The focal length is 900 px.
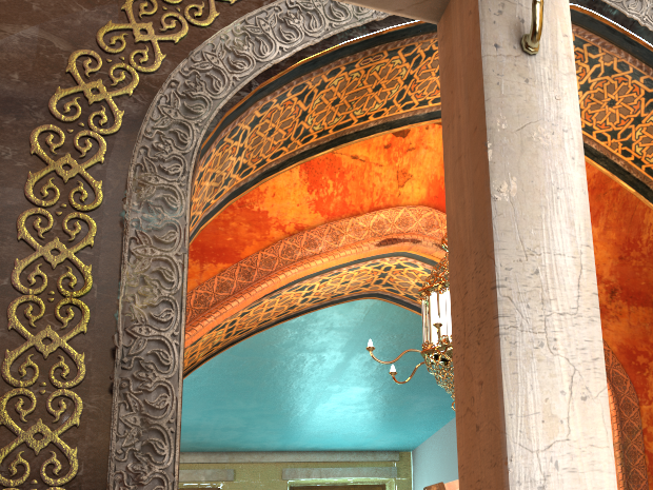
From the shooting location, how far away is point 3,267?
371 centimetres

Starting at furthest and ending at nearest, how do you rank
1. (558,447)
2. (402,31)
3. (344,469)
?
(344,469) → (402,31) → (558,447)

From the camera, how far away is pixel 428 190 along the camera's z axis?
25.4ft

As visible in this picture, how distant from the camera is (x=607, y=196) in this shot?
800 centimetres

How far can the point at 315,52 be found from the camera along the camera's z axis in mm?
4401

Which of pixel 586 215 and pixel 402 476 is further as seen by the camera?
pixel 402 476

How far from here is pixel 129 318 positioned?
3.62 metres

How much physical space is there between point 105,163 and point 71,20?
2.08 feet

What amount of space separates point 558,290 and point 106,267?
2433 mm

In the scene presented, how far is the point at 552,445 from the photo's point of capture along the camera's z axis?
1.53m

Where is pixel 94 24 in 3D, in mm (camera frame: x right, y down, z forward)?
(-883, -855, 4215)

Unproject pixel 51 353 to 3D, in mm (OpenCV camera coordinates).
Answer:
(-927, 400, 3610)

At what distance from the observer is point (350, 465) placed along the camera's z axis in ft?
48.6

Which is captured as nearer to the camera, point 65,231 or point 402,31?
point 65,231

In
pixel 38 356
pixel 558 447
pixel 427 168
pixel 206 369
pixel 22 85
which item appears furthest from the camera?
pixel 206 369

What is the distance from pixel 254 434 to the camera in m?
13.6

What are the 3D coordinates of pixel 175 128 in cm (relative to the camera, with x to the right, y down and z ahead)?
(-57, -44, 399)

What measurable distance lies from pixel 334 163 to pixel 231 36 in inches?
133

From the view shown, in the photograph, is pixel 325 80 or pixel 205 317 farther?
pixel 205 317

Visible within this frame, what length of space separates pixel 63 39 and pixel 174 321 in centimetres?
127

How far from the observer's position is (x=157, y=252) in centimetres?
373

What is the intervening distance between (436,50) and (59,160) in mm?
1985

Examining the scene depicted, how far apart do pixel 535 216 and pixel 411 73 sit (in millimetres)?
3490
